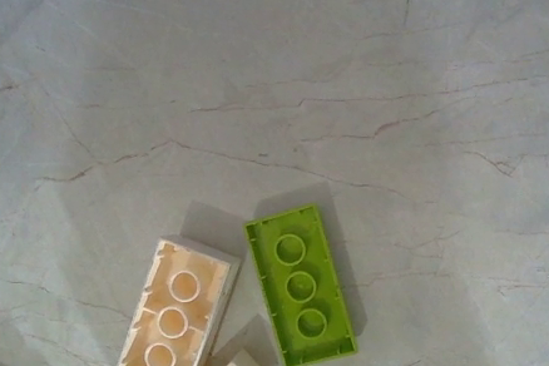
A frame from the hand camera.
Teleop here, how wide is the green lego at (290, 246) so I can set the jaws?
[A] 1.8 in
[B] 1.2 in
[B]
From this vantage point, how far off is the green lego at (290, 246)?
[A] 17.1 in
[B] 8.1 in
[C] 36.2 in
[D] 76.5 in
[B]
What length does the green lego at (290, 246) have?
[A] 5.1 in
[B] 2.5 in
[B]
Tell me how far it is between the beige lego at (192, 276) and the green lego at (290, 246).
[A] 11.1 in
[B] 3.1 in
[C] 1.6 in
[D] 5.9 in
[C]
